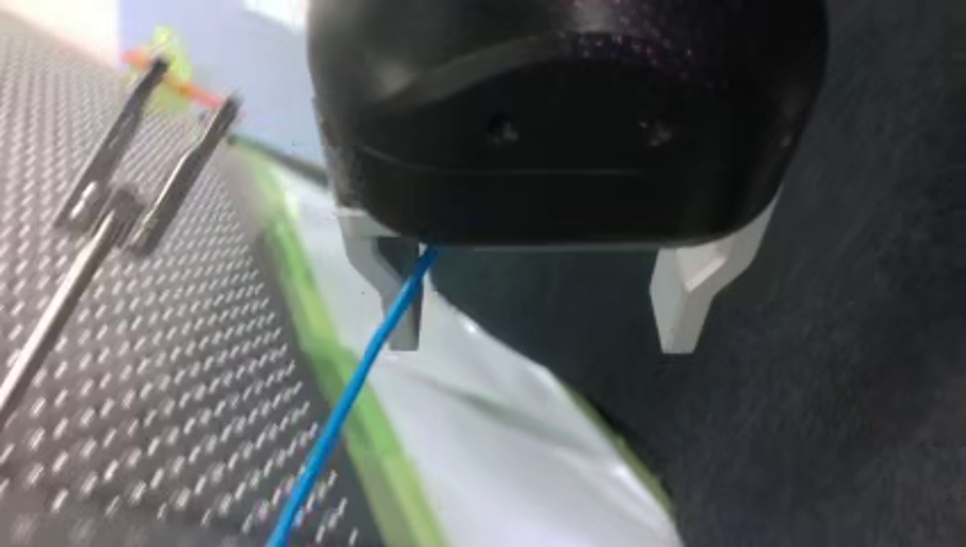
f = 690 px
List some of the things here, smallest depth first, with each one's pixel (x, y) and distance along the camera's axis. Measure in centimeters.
- metal two-pronged tool: [110, 217], 22.9 cm
- green tape: [393, 488], 42.0 cm
- white plastic sheet: [502, 454], 57.5 cm
- green tape: [652, 484], 77.3 cm
- yellow-green object: [165, 42], 81.3 cm
- orange stick: [203, 99], 91.0 cm

